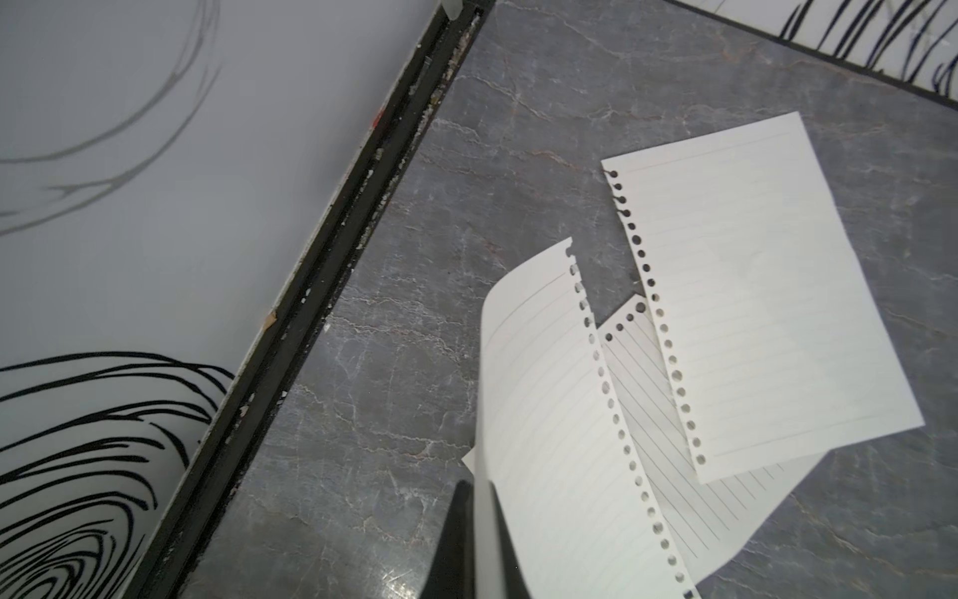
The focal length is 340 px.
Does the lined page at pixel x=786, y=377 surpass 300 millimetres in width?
no
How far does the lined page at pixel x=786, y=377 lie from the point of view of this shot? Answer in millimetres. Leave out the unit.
211
